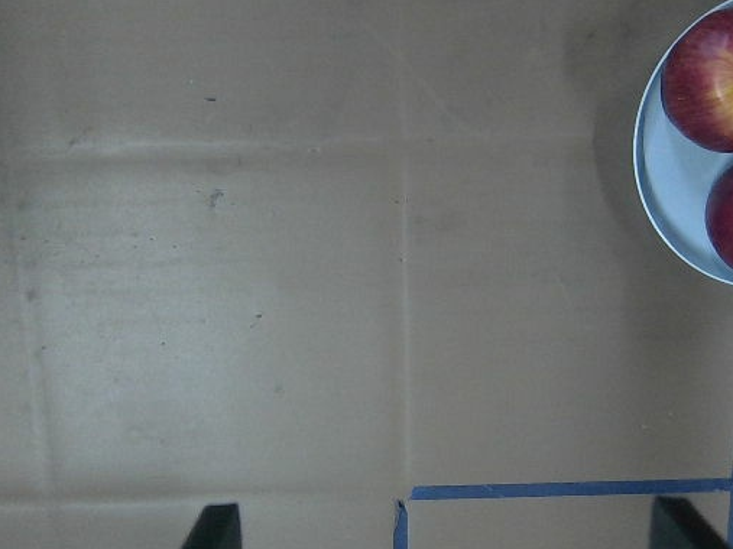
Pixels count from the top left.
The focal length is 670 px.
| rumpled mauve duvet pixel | not visible |
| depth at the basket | not in view |
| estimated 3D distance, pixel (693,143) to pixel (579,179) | 0.072 m |
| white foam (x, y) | can't see any white foam |
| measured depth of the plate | 0.416 m |
